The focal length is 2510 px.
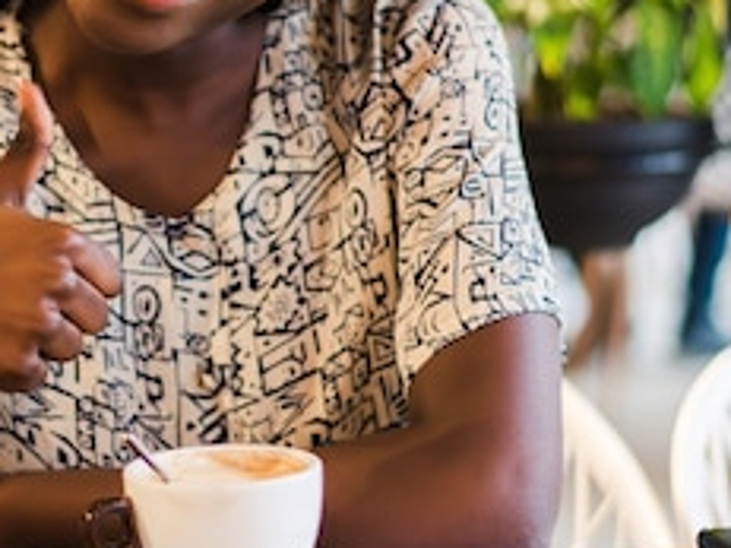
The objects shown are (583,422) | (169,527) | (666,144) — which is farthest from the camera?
(666,144)

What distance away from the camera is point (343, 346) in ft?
5.23

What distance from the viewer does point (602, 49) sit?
8.48 feet

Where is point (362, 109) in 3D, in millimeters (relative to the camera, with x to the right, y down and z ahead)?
(-2, -108, 1655)

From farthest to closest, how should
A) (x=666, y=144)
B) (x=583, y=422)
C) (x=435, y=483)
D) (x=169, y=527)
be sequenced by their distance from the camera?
(x=666, y=144), (x=583, y=422), (x=435, y=483), (x=169, y=527)

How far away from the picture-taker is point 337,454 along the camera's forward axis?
144cm

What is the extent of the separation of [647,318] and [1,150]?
184 inches

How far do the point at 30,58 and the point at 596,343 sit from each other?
11.8ft

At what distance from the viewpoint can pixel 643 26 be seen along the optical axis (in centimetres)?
253

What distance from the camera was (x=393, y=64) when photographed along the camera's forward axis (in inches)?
65.2

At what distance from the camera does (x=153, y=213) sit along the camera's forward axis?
5.24ft

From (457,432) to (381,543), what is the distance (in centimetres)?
10

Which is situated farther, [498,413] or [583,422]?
[583,422]

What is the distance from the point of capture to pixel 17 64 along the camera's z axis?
64.0 inches

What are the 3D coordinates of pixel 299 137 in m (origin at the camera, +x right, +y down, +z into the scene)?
(-0.04, -0.09, 1.65)

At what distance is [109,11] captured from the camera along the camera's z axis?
151 cm

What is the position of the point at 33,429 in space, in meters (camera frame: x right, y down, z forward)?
(-0.21, 0.10, 1.54)

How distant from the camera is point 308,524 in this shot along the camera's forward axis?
1.19m

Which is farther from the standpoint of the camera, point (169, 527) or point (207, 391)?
point (207, 391)

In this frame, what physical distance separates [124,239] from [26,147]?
240mm

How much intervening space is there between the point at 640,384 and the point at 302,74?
3783 millimetres

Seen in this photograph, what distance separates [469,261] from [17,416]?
0.29 m
